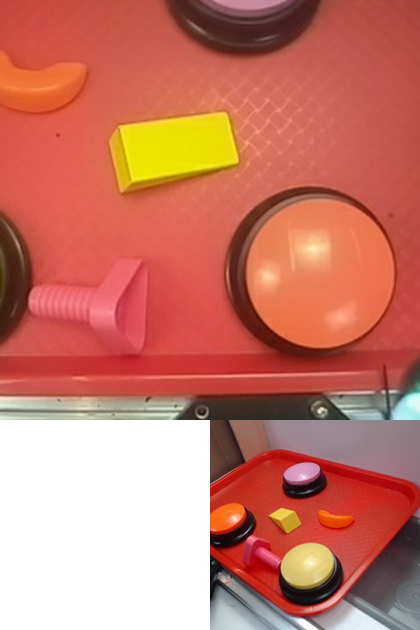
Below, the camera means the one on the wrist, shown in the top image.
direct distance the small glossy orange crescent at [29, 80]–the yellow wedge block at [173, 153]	8.6 cm.
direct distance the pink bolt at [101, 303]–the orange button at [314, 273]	10.2 cm.
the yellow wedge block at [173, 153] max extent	6.5 cm.
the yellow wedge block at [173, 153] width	3.1 cm.
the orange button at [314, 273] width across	8.2 cm.
